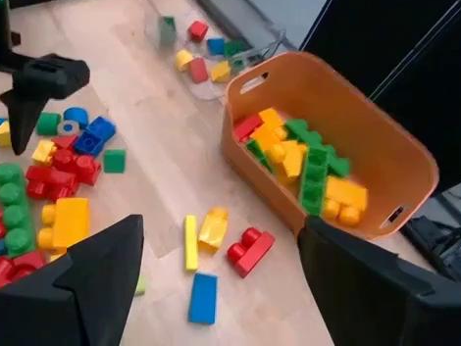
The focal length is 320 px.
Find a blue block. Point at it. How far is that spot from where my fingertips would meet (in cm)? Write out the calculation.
Where the fingertips would meet: pixel (224, 225), depth ≈ 10.9 cm
Blue block: pixel (202, 312), depth ≈ 37.7 cm
Ahead = object depth - fingertip depth = 37.7 - 10.9 = 26.8 cm
Right of the fingertips ≈ 0.0 cm
Down from the fingertips ≈ 14.9 cm
Straight-line distance = sqrt(ahead^2 + right^2 + down^2) = sqrt(26.8^2 + 0.0^2 + 14.9^2) = 30.7 cm
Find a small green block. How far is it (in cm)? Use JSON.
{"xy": [115, 158], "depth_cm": 47.4}
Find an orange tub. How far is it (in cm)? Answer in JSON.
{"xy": [304, 89], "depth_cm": 50.8}
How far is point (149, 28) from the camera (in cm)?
61.5
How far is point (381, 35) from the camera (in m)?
1.360
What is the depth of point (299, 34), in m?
2.015
